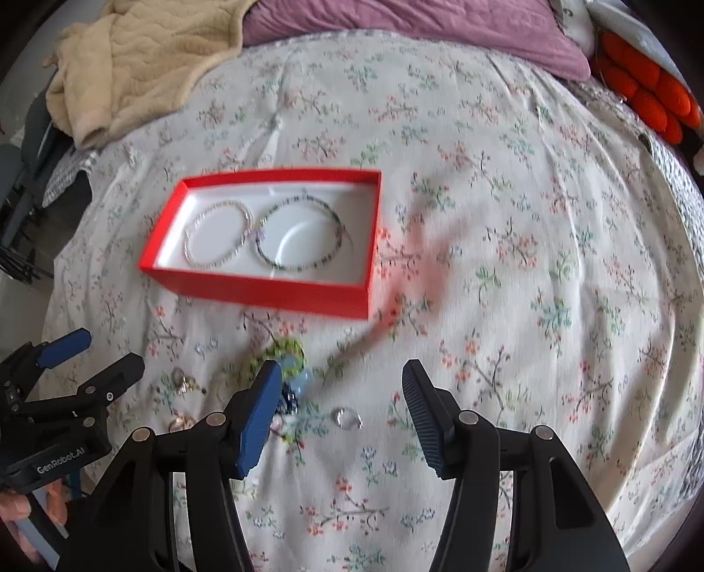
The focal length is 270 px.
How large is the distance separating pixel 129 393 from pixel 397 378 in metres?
0.248

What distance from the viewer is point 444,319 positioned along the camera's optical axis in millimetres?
182

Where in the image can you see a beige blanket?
(145, 57)

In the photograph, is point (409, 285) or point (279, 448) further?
point (409, 285)

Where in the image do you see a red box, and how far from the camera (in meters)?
(263, 290), 0.169 meters

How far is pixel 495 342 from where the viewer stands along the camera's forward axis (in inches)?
6.86

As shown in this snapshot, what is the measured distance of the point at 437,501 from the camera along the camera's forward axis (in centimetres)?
14.0

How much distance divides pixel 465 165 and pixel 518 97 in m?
0.185

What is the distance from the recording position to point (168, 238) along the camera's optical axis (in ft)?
0.632

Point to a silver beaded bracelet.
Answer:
(218, 240)

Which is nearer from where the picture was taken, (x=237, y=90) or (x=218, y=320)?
(x=218, y=320)

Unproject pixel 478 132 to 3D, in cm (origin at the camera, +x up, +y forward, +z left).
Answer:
(19.1, 24.2, -15.5)

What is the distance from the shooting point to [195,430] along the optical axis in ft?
0.222

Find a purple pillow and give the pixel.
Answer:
(418, 22)

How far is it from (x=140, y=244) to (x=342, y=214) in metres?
0.247

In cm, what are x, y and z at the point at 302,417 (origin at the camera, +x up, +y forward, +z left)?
(-8.6, 17.9, 3.0)

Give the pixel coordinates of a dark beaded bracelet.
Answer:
(299, 235)

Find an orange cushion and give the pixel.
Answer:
(647, 101)

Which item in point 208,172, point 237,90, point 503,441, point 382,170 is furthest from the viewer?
point 237,90

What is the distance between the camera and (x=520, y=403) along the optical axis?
0.158 metres

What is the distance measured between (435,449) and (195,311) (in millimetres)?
216

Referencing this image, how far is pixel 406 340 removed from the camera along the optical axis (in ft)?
0.598

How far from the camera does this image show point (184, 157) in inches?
11.25
